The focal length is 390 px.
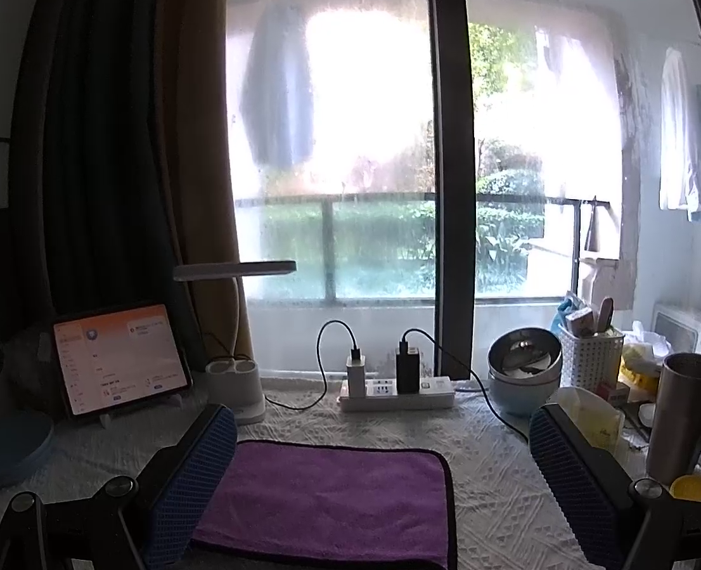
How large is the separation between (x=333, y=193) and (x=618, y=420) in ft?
2.109

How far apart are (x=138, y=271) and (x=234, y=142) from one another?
1.056ft

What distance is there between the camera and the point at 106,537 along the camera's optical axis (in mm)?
52

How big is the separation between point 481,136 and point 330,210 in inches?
13.56

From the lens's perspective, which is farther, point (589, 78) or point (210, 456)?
point (589, 78)

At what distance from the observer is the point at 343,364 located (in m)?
0.839

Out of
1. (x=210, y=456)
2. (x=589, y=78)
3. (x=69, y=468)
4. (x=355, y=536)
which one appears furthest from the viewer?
(x=589, y=78)

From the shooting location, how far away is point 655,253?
2.543 feet

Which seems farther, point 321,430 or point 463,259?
point 463,259

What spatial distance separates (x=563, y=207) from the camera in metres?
0.755

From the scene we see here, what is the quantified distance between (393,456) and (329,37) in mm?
780

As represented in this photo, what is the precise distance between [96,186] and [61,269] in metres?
0.184

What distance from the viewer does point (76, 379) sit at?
1.730ft

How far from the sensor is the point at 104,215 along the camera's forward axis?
65.4cm

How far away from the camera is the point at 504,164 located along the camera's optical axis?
2.414 feet

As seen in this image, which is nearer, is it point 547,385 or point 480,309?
point 547,385

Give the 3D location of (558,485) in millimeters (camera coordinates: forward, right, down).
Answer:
(83, 54, 53)

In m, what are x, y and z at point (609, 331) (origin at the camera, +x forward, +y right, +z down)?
(0.552, 0.435, 0.078)

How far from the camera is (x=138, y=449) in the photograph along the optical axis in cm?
48.1

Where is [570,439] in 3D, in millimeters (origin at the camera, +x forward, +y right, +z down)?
(84, 56, 40)

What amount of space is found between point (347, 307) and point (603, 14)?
3.178ft

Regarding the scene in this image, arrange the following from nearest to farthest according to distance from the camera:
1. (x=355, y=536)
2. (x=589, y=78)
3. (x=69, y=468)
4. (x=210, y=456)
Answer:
(x=210, y=456) → (x=355, y=536) → (x=69, y=468) → (x=589, y=78)

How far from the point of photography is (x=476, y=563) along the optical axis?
0.287 metres
